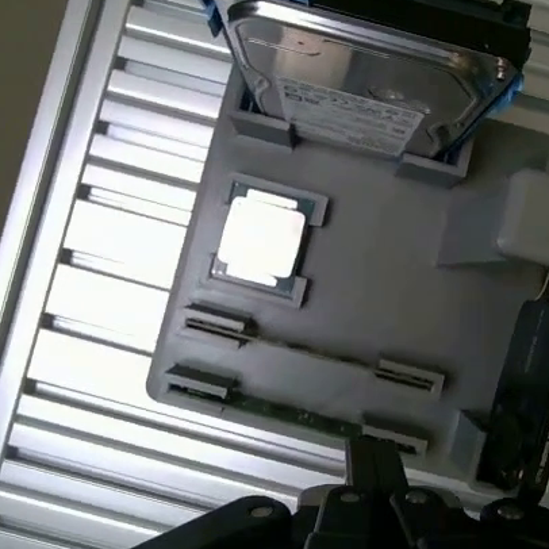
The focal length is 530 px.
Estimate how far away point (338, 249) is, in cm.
30.7
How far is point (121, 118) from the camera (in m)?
0.319
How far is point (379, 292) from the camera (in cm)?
30.6
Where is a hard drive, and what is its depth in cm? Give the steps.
Position in the image: (388, 65)
Edges: (215, 24), (518, 88)
Apparent size = sqrt((518 - 215)^2 + (88 - 24)^2) = 310 px
True size: about 10.8 cm
Depth = focal length * true size / apparent size = 530 * 10.8 / 310 = 18.5 cm
